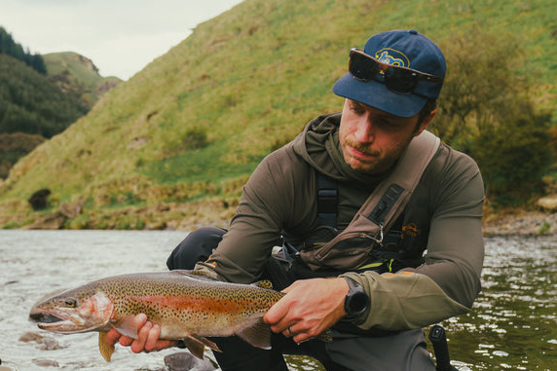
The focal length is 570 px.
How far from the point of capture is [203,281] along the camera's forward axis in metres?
2.96

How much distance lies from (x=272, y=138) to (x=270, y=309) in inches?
1750

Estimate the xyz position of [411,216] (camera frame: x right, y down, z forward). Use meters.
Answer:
(0.79, 0.19, 3.58)

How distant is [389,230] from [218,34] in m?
74.2

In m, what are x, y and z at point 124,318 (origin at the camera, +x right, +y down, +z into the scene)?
(-0.81, 0.70, 2.90)

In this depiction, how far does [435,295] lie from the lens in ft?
9.94

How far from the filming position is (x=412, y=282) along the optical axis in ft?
9.90

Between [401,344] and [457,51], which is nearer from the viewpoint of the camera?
[401,344]

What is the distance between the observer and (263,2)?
250 feet

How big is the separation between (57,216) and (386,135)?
2183 inches

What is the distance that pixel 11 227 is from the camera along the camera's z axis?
58180 millimetres

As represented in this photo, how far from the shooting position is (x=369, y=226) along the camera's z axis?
11.2ft

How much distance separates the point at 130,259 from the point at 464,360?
46.1 feet

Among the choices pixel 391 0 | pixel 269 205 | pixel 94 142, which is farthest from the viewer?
pixel 94 142

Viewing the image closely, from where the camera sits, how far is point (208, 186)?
45915 mm

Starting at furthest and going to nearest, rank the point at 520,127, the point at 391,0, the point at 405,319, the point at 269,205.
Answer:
1. the point at 391,0
2. the point at 520,127
3. the point at 269,205
4. the point at 405,319

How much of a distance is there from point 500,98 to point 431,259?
30.2 metres

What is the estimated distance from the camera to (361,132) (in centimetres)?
330

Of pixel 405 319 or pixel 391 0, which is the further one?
pixel 391 0

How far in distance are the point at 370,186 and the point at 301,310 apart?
1.11 meters

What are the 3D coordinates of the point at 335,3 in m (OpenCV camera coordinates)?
(5.83, -19.20, 63.44)

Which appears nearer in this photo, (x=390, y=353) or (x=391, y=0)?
(x=390, y=353)

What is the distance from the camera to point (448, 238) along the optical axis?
3341 millimetres
